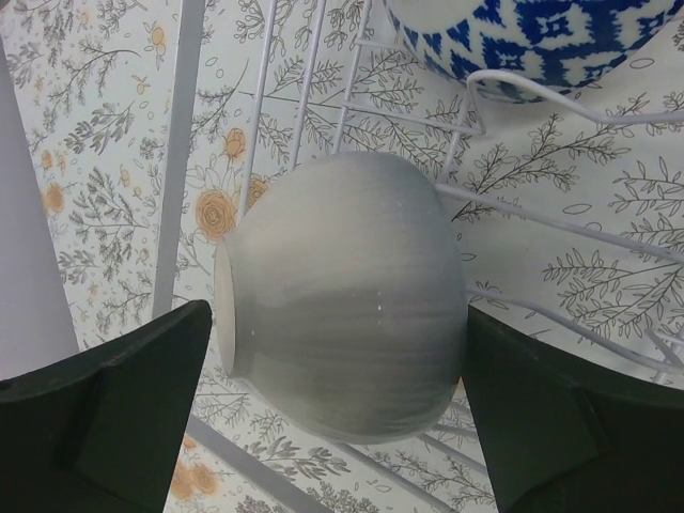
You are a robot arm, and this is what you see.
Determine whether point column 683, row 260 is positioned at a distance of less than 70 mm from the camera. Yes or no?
no
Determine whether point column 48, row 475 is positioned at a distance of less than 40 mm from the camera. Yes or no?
no
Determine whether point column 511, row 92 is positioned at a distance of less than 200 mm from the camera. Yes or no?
yes
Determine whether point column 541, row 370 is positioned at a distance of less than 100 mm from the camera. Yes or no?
yes
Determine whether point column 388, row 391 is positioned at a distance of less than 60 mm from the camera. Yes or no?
no
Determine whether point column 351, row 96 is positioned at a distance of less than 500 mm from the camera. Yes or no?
yes
